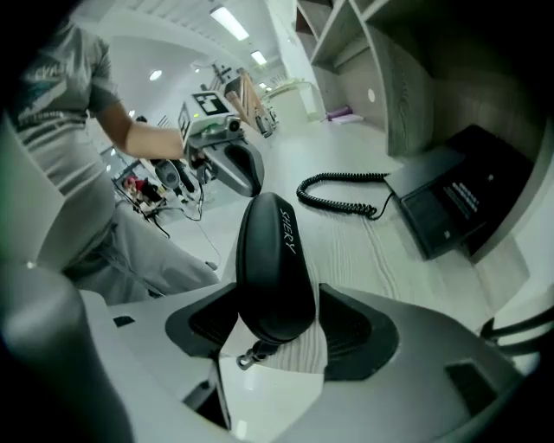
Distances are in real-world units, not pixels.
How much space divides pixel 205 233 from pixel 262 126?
11.344 ft

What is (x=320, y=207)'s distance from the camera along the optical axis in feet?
0.628

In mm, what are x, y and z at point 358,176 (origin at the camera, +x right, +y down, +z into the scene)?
(137, -75, 196)

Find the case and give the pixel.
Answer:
(273, 259)

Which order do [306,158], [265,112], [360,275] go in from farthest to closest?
[265,112], [306,158], [360,275]

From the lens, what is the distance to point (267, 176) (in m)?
0.354

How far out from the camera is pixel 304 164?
1.054ft

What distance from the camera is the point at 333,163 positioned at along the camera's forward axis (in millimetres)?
273

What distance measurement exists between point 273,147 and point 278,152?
123mm

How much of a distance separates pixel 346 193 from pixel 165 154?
363 mm

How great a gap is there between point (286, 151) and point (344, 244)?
423 millimetres

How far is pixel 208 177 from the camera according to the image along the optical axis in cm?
22.9

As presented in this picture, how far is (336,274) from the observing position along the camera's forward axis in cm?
12.5

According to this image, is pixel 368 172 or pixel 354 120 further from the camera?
pixel 354 120

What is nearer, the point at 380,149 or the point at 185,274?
the point at 380,149

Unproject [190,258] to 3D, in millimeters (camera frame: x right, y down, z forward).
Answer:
(-345, 147, 451)

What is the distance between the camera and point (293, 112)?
1037 mm

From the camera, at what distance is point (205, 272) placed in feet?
1.664
